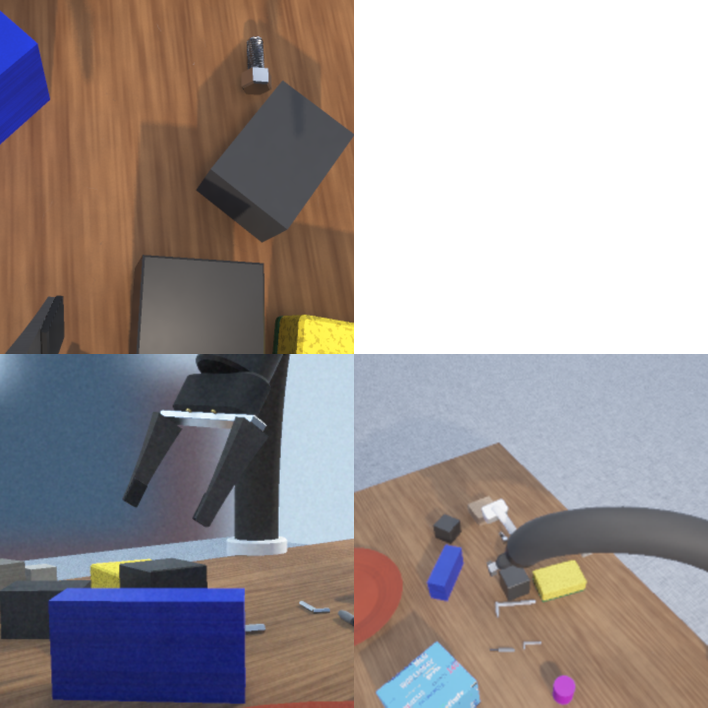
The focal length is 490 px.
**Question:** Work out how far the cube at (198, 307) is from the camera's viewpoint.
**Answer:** about 19.7 centimetres

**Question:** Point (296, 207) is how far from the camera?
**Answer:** about 23.2 centimetres

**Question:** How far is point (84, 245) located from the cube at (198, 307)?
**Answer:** about 7.9 centimetres

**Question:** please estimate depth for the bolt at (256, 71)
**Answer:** about 27.6 centimetres

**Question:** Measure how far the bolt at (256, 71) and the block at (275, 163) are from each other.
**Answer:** about 6.7 centimetres

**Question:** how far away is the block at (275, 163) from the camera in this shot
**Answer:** about 23.7 centimetres

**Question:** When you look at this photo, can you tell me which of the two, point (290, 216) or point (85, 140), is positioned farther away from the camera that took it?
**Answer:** point (85, 140)

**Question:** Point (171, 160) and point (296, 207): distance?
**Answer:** about 7.5 centimetres

